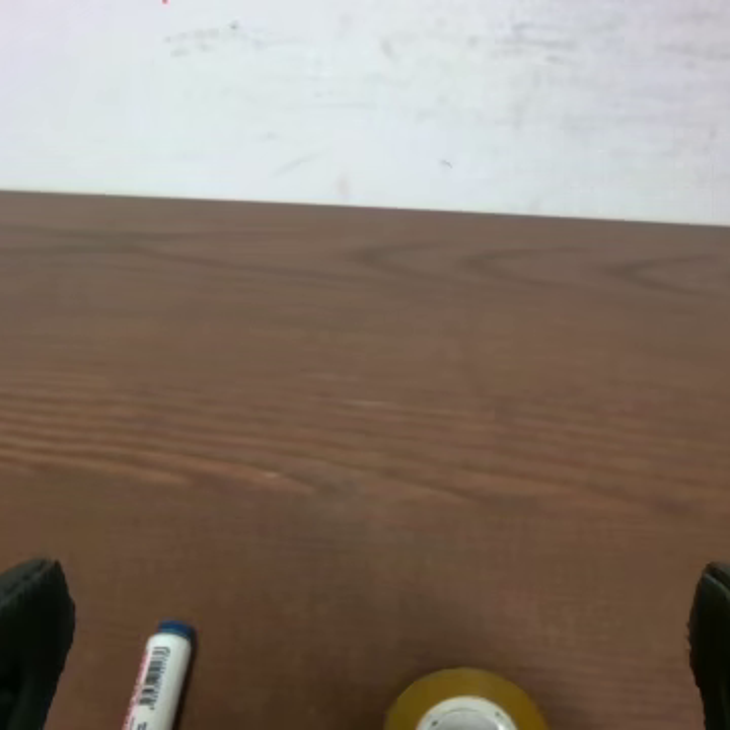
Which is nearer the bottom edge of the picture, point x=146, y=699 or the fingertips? Point x=146, y=699 is nearer the bottom of the picture than the fingertips.
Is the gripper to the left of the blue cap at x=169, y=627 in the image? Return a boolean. False
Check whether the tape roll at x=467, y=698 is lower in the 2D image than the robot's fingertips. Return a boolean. True.
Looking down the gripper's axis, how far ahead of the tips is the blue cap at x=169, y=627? Moving straight along its axis, the tool tip reaches the level of the blue cap at x=169, y=627 after 10.2 centimeters.
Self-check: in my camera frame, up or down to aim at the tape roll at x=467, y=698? Judging by the wrist camera, the tool tip reaches alignment with the tape roll at x=467, y=698 by moving down.
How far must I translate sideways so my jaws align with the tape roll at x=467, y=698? The side-to-side move that centers the gripper on the tape roll at x=467, y=698 is 3.2 centimeters right.
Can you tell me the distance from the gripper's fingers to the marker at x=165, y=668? The distance from the fingertips to the marker at x=165, y=668 is 16.3 centimeters.
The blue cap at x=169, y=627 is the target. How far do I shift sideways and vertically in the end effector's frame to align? To center the blue cap at x=169, y=627 on the tool axis, the gripper moves 7.3 centimeters left and 11.8 centimeters down.
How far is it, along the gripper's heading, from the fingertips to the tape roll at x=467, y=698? The tape roll at x=467, y=698 lies ahead of the gripper tips, along the gripper axis, by 7.4 centimeters.
